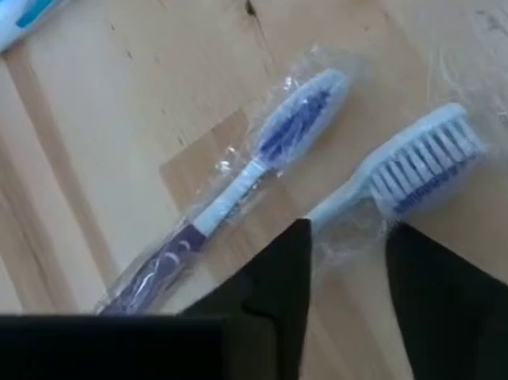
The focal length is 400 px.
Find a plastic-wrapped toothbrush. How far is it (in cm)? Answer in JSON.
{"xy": [407, 174], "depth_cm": 9.7}
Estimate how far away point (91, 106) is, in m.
0.14
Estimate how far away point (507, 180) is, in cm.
9.9
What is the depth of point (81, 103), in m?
0.15
